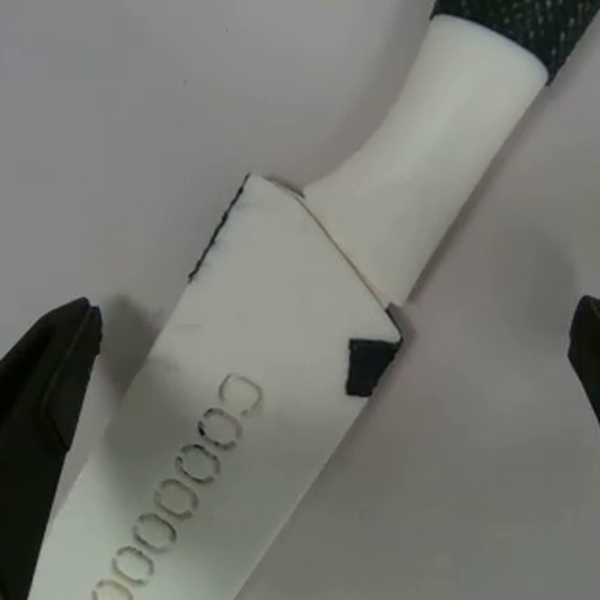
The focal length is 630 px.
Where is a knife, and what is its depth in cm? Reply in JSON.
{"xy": [273, 351], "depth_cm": 12.5}
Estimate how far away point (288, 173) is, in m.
0.129
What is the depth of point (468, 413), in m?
0.138
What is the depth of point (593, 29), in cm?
12.2
